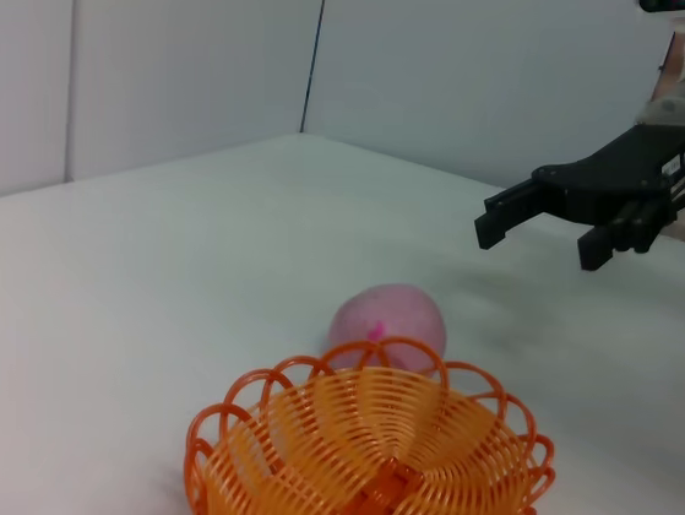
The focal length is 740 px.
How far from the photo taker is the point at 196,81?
26.81 inches

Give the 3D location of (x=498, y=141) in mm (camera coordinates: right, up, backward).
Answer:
(169, 126, -815)

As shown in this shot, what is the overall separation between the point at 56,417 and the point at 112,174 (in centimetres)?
33.9

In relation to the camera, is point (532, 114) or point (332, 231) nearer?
point (332, 231)

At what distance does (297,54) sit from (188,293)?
1.449ft

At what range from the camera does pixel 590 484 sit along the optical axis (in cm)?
35.0

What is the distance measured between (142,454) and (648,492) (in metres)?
0.23

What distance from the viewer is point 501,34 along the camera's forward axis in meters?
0.78

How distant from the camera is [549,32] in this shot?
76.3 cm

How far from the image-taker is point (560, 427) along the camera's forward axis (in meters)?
0.39

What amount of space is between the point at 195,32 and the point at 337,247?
24.2 centimetres

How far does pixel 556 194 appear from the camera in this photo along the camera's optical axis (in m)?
0.42

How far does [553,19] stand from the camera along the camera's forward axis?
0.76 m

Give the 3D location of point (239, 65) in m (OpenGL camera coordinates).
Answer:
(-0.100, 0.187, -0.730)

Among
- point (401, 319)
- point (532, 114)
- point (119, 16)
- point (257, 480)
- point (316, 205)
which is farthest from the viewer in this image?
point (532, 114)

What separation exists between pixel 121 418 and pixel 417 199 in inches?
17.82

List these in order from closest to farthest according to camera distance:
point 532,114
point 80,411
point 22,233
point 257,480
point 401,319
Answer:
point 257,480
point 80,411
point 401,319
point 22,233
point 532,114

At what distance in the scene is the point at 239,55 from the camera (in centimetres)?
72.5

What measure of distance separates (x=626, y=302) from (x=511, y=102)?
0.30m

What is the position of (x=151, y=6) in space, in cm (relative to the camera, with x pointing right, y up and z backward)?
(-15.2, 20.0, -59.9)

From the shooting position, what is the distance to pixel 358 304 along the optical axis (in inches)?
15.16

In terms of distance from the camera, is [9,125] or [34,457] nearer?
[34,457]
